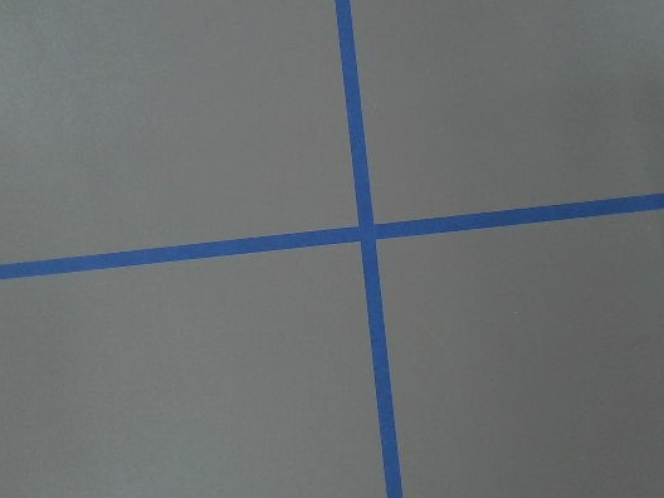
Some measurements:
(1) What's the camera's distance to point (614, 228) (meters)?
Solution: The distance between the lens and point (614, 228) is 0.369 meters.
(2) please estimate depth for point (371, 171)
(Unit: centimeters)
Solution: From the lens, point (371, 171) is about 38.5 centimeters away.
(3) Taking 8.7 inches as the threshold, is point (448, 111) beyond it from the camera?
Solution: Yes.
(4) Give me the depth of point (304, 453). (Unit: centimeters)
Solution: The distance between the lens and point (304, 453) is 38.2 centimeters.
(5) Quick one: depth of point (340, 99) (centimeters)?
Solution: Along the camera's viewing axis, point (340, 99) is 38.8 centimeters out.
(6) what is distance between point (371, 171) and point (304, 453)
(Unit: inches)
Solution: The distance of point (371, 171) from point (304, 453) is about 7.4 inches.
